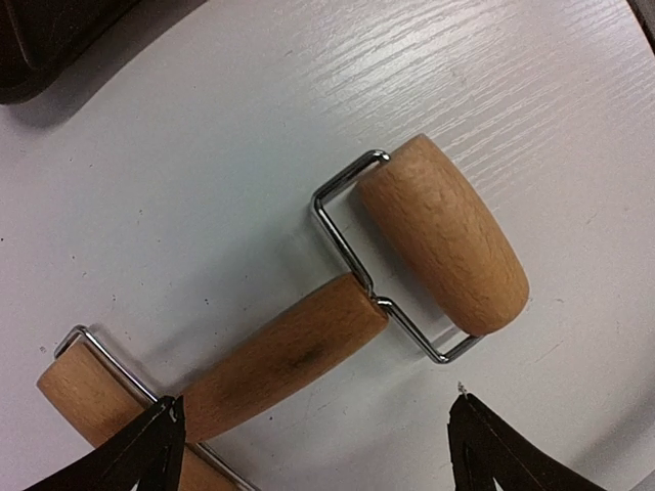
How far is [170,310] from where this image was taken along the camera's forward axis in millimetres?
126

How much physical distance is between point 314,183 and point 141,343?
0.097 m

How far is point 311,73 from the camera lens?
10.6 cm

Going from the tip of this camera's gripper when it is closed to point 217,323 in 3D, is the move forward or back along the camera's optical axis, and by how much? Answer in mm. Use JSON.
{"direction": "forward", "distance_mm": 33}

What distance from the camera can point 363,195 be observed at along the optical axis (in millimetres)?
101

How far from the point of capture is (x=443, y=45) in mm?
102

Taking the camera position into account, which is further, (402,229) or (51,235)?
(51,235)

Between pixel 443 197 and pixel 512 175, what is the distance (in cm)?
4.3

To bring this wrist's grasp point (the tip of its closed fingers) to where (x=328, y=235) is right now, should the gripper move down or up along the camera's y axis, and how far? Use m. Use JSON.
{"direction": "up", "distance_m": 0.054}

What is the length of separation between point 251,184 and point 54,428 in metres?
0.193

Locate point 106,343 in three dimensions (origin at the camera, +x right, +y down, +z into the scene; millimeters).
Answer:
(-93, 46, 131)

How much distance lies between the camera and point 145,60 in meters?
0.106

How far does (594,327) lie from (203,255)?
17.1 centimetres

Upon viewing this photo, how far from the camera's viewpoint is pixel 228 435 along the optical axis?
137 mm

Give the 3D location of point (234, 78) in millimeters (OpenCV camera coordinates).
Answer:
(-28, -55, 107)

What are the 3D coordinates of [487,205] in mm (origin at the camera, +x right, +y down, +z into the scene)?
(60, -12, 113)

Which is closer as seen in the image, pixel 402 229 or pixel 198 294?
pixel 402 229

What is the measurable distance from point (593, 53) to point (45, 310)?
26.9 cm

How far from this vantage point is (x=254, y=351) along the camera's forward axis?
112 mm

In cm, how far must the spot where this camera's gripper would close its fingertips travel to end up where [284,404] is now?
4.4

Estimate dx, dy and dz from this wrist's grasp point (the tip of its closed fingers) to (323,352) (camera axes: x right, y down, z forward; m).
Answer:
(0.002, -0.017, 0.013)

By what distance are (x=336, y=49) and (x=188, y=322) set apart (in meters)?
0.113

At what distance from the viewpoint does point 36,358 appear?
0.448 ft

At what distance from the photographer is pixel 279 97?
108 millimetres
